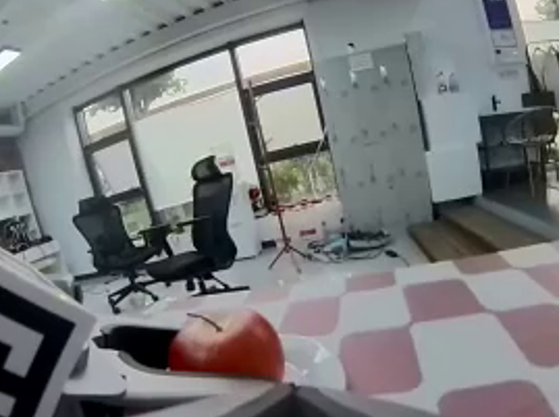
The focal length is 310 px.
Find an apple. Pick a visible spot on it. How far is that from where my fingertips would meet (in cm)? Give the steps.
Where the fingertips would meet: pixel (287, 385), depth ≈ 10.7 cm
Apple: pixel (237, 343), depth ≈ 18.3 cm
Ahead = object depth - fingertip depth = 18.3 - 10.7 = 7.6 cm
Right of the fingertips ≈ -3.5 cm
Down from the fingertips ≈ 1.1 cm
Straight-line distance = sqrt(ahead^2 + right^2 + down^2) = sqrt(7.6^2 + (-3.5)^2 + 1.1^2) = 8.4 cm
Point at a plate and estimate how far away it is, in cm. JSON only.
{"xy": [310, 366], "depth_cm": 24.6}
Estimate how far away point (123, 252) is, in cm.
289.0
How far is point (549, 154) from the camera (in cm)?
291.7
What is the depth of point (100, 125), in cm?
370.0
